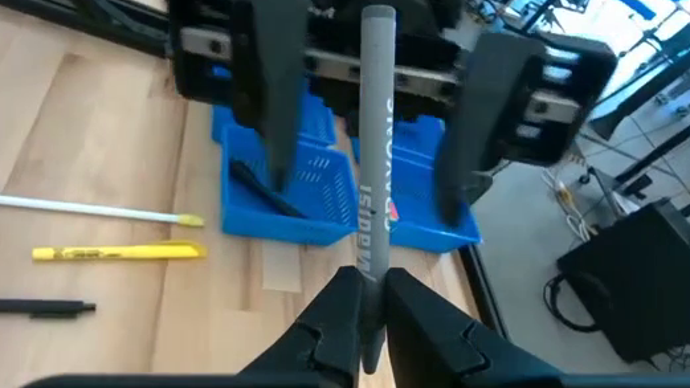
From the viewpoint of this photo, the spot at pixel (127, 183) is 417 mm away.
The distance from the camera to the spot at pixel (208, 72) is 198 mm.
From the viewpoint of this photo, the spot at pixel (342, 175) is 516 mm away.
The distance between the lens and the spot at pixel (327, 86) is 195 mm.
